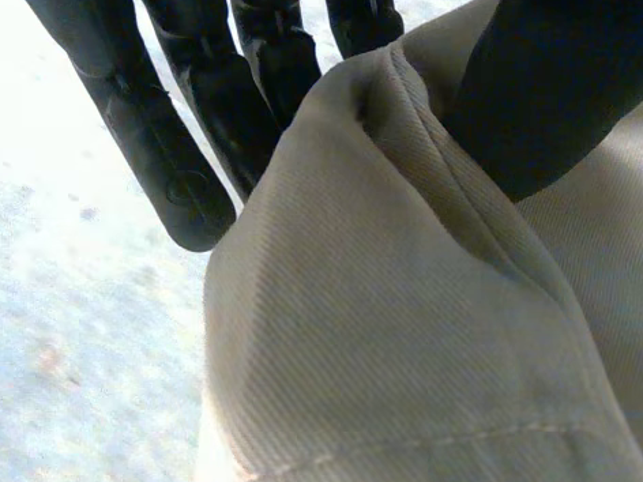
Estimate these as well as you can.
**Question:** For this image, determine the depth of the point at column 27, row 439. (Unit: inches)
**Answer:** The distance from the camera to the point at column 27, row 439 is 18.8 inches.

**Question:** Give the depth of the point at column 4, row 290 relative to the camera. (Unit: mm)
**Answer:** The point at column 4, row 290 lies at roughly 502 millimeters from the camera.

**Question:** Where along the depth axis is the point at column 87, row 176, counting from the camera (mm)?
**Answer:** The point at column 87, row 176 sits 538 millimeters from the camera.

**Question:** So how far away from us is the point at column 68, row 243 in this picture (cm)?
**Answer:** Relative to the camera, the point at column 68, row 243 sits at a depth of 52.1 centimeters.

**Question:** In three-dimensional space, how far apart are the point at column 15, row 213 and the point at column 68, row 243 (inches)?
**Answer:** Straight-line distance, the point at column 15, row 213 to the point at column 68, row 243: 2.3 inches.

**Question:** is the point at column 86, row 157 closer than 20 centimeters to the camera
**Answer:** no

